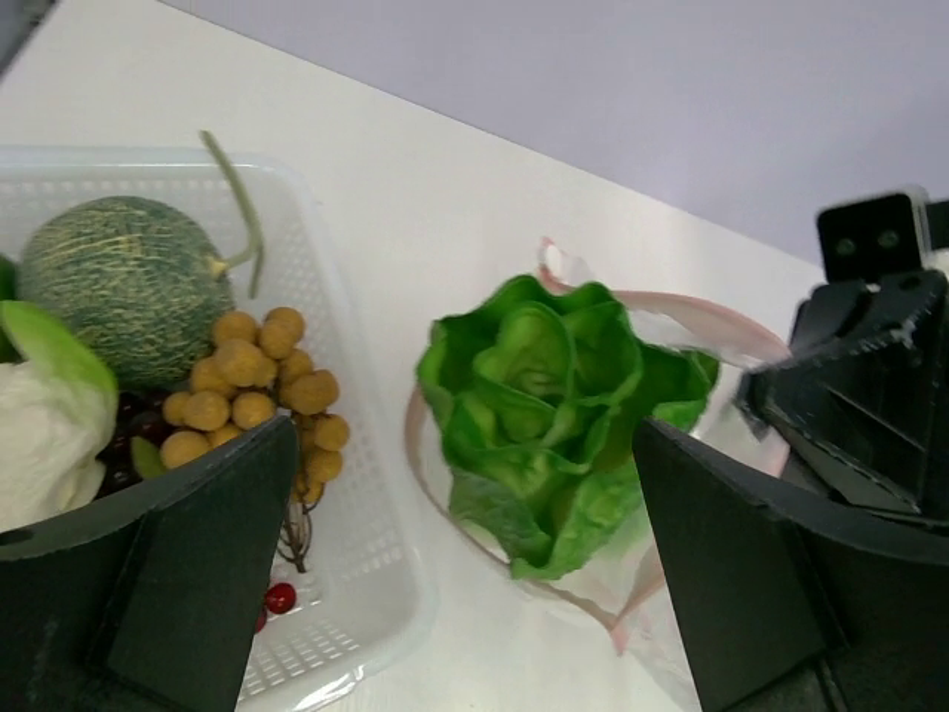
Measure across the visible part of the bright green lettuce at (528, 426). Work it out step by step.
True size ≈ 10.4 cm
Opposite edges: (465, 519), (615, 299)
Size in the image = √((615 - 465)² + (519 - 299)²) = 266 px
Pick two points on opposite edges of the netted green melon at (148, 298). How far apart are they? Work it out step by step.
True size ≈ 11.5 cm
Opposite edges: (120, 196), (172, 385)
Size in the image = √((172 - 120)² + (385 - 196)²) = 196 px
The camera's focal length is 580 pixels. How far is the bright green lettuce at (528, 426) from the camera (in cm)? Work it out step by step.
Distance from the camera = focal length × true size / size in the image = 580 × 10.4 / 266 = 22.7 cm
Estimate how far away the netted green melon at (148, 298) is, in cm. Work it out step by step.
Distance from the camera = focal length × true size / size in the image = 580 × 11.5 / 196 = 34.0 cm
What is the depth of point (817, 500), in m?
0.10
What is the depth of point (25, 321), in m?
0.27
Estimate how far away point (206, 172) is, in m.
0.39
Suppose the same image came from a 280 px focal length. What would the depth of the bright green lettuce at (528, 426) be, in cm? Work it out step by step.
Distance from the camera = focal length × true size / size in the image = 280 × 10.4 / 266 = 10.9 cm
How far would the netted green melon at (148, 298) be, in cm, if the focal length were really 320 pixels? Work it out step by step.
Distance from the camera = focal length × true size / size in the image = 320 × 11.5 / 196 = 18.8 cm
